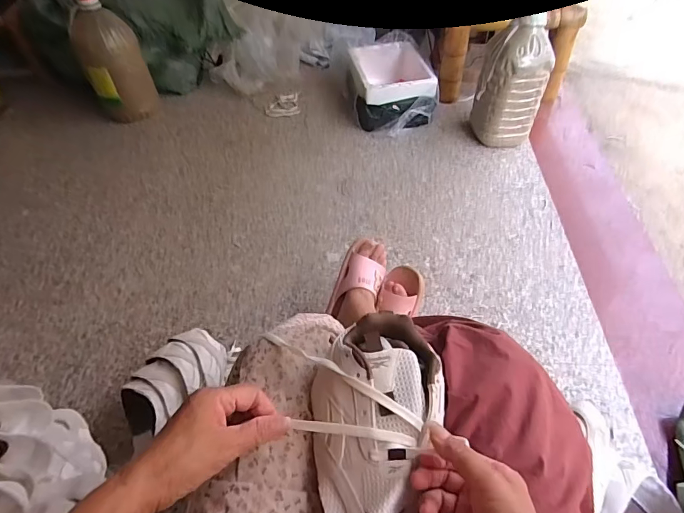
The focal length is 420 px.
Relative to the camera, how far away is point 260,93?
63.56 inches

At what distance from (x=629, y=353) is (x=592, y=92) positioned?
1211 mm

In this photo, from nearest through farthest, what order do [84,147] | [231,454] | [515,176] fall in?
1. [231,454]
2. [515,176]
3. [84,147]

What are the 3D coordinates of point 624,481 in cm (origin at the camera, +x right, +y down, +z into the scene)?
(44.0, 35.0, 62.8)

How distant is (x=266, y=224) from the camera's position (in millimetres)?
1165

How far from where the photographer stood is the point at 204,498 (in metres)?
0.373

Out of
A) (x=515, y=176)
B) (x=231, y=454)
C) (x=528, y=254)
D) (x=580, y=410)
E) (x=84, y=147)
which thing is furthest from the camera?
(x=84, y=147)

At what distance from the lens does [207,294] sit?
1009mm

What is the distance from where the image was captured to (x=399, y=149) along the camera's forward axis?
137.8cm

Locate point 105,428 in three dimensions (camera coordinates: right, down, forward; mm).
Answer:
(-453, 331, 819)

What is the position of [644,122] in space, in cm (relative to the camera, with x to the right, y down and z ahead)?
(112.6, -49.6, 149.6)

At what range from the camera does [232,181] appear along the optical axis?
1291 millimetres

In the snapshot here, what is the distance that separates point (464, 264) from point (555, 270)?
22.7 cm

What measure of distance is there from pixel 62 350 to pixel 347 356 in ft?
2.663

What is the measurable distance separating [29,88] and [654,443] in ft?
7.252

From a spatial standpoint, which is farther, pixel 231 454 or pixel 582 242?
pixel 582 242

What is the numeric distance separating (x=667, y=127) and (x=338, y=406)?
5.718 ft

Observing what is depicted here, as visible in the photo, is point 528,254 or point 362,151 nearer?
point 528,254

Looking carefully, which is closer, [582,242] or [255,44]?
[582,242]

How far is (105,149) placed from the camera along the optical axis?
4.613ft

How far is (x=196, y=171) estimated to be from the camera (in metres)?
1.323

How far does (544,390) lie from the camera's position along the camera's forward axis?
41.5 cm

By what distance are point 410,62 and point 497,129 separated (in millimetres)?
501
